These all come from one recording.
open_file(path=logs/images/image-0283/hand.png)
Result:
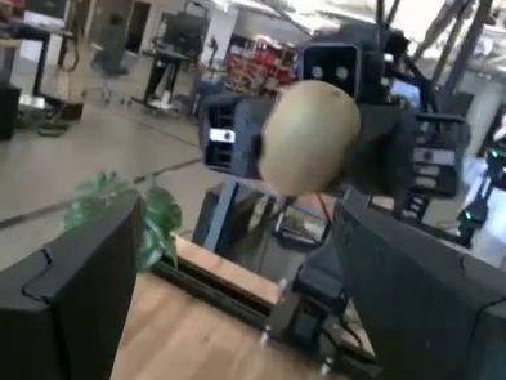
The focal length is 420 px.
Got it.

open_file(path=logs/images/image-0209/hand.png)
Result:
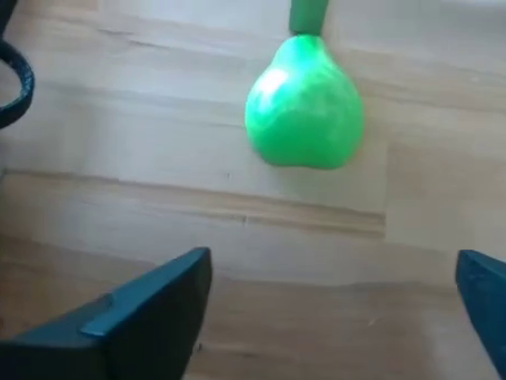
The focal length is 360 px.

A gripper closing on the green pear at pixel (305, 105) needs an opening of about four centimetres.
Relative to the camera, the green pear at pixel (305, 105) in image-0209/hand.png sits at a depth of thirteen centimetres.
